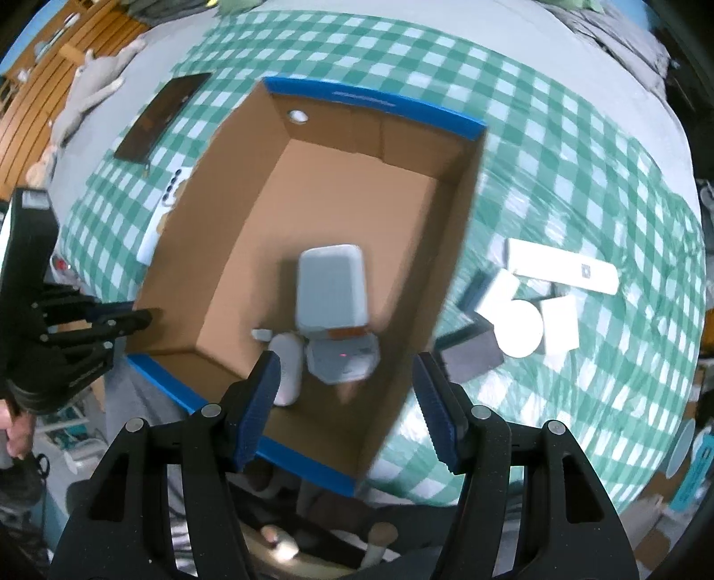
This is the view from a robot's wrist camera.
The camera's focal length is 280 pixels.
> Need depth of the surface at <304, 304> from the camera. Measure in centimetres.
25.0 centimetres
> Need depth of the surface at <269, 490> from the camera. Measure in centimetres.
52.0 centimetres
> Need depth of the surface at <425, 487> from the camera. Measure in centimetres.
24.9 centimetres
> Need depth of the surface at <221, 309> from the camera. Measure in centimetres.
30.2 centimetres
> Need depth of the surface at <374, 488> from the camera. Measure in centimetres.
26.9 centimetres
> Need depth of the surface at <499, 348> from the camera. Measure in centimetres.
23.0 centimetres
